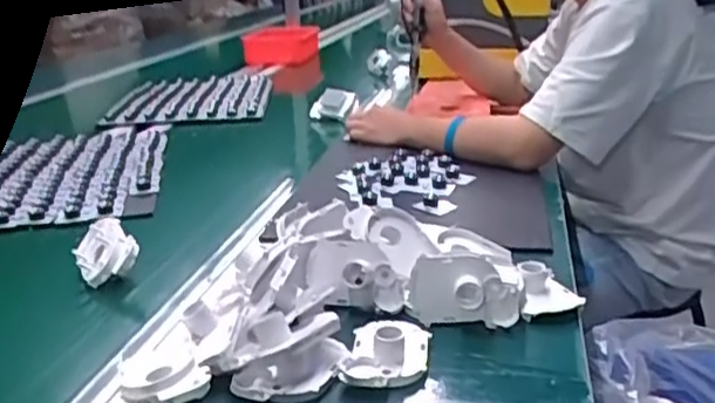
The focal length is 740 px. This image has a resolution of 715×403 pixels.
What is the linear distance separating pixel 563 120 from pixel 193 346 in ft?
2.191

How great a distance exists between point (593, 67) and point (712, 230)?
0.375 meters

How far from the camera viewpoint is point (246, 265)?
27.88 inches

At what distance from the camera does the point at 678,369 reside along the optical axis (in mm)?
897

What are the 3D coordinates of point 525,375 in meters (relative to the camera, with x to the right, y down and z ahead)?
(0.143, 0.148, 0.626)

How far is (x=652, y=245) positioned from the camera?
120.7 centimetres

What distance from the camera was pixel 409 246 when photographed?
766 mm

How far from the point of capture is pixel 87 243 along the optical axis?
80.4 centimetres

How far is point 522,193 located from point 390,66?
83.0 centimetres

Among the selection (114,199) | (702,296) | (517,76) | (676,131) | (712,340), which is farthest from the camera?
(517,76)

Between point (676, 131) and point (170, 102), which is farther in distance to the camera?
point (170, 102)

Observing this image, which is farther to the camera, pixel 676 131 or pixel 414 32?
pixel 414 32

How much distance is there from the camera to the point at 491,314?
68.8 cm

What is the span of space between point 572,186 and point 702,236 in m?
0.221

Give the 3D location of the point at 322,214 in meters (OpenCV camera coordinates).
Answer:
(-0.036, 0.014, 0.771)

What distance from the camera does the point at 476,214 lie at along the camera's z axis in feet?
3.319

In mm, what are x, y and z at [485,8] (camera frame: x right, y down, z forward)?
(240, -360, 1378)

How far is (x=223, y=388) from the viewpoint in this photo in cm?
59.5

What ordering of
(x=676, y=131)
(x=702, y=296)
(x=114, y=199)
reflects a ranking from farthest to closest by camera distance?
(x=702, y=296)
(x=676, y=131)
(x=114, y=199)

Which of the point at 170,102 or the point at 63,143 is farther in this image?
the point at 170,102

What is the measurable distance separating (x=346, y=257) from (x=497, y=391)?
20.0cm

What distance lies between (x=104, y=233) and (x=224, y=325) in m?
0.248

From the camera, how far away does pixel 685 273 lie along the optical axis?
121.9 centimetres
